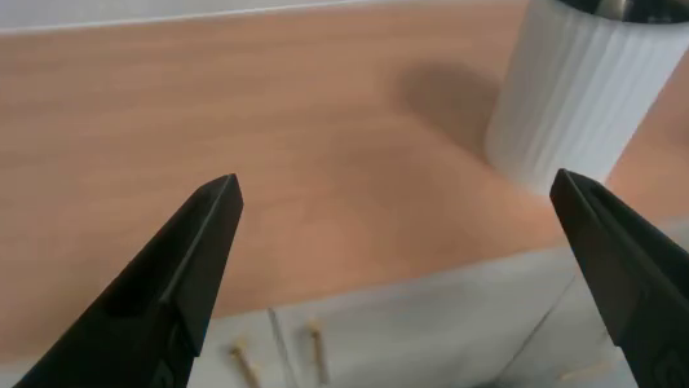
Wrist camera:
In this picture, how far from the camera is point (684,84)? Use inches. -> Depth: 27.3 in.
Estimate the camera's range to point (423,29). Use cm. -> 76.1 cm or so.
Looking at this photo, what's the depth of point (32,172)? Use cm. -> It's roughly 48.8 cm from the lens.
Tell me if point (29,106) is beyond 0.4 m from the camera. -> Yes.
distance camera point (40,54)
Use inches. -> About 25.8 in from the camera.
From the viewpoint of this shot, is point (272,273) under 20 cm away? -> No.
